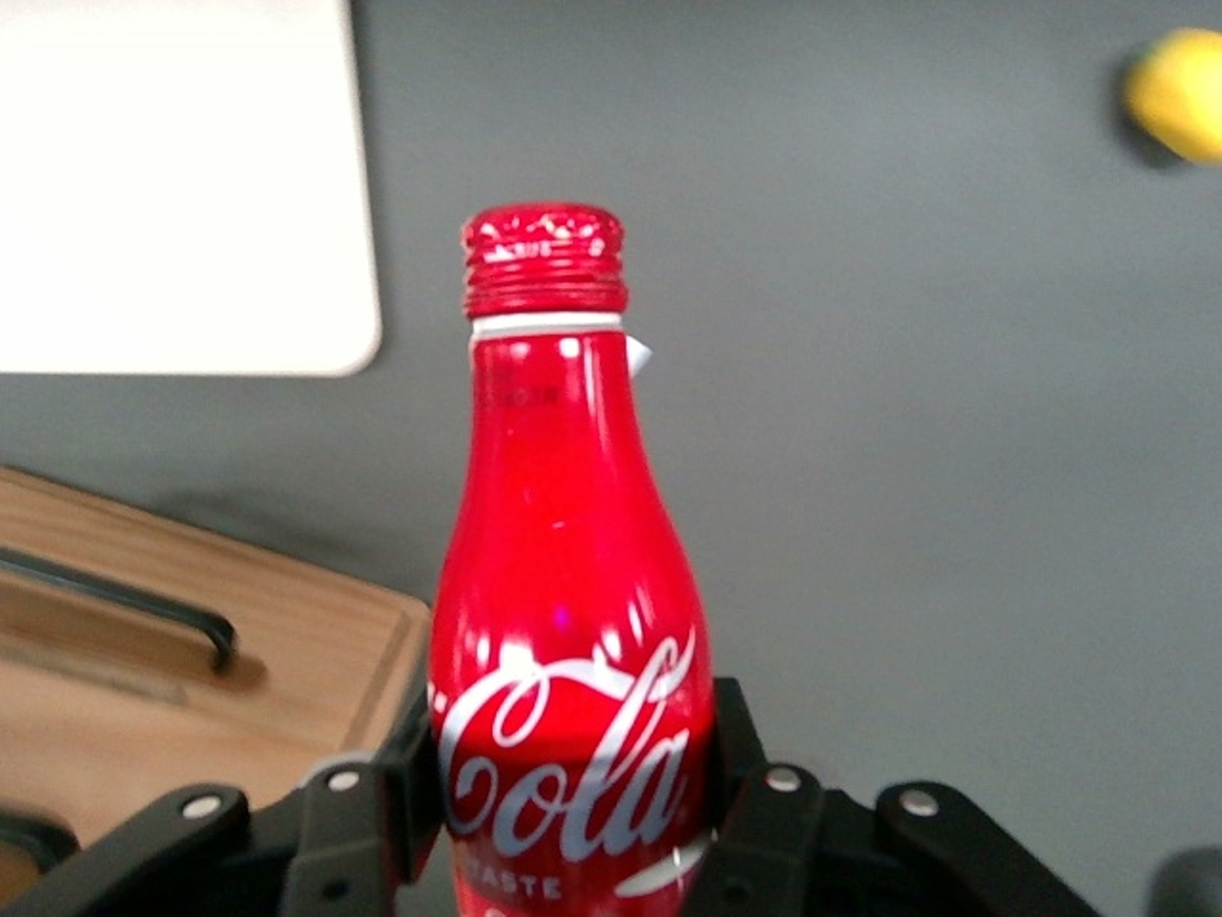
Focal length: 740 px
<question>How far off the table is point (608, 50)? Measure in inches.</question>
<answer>It's 0.0 inches up.</answer>
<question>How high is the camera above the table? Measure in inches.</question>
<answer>The camera is at 18.7 inches.</answer>
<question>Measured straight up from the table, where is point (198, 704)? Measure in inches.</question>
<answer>It's 5.8 inches up.</answer>
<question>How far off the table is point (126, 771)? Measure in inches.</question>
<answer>It's 7.6 inches up.</answer>
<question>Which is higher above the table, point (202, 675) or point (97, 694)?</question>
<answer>Point (97, 694) is higher.</answer>
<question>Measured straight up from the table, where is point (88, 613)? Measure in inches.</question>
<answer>Its height is 4.6 inches.</answer>
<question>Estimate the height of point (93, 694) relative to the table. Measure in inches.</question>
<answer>Its height is 6.3 inches.</answer>
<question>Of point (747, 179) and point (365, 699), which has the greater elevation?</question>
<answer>It's point (365, 699).</answer>
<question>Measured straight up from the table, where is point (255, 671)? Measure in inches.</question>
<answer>It's 4.4 inches up.</answer>
